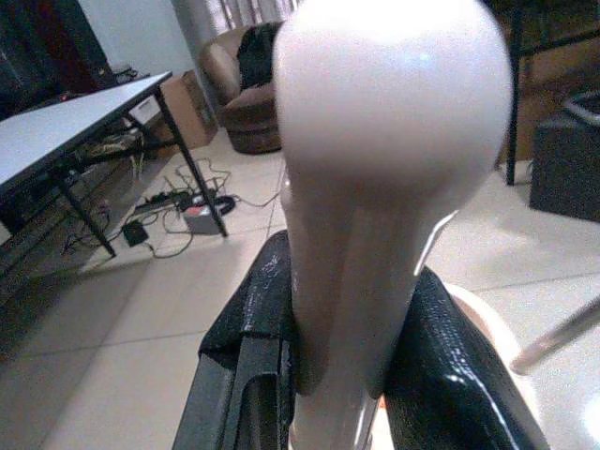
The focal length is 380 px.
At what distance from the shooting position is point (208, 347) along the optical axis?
6.5 centimetres

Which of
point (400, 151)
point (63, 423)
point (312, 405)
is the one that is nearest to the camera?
point (400, 151)

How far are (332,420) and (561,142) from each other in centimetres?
114.1

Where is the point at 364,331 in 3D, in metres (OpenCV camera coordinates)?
(0.010, 0.017, 0.061)

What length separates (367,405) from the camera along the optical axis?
77 millimetres

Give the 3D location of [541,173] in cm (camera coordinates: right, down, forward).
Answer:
(66.5, -14.4, 105.6)

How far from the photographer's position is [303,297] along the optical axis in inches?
2.41

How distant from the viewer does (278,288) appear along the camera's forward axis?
2.69 inches

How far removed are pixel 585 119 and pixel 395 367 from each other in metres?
1.124

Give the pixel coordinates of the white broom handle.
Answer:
(374, 235)

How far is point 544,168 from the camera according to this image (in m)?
1.042

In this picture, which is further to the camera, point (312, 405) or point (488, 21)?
point (312, 405)

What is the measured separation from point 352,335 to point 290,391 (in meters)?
0.014

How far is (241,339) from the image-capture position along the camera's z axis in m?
0.063

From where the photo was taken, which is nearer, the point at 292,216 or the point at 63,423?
the point at 292,216

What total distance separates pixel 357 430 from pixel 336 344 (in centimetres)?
3.4

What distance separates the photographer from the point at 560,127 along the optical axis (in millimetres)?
962

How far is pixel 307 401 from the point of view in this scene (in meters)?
0.079
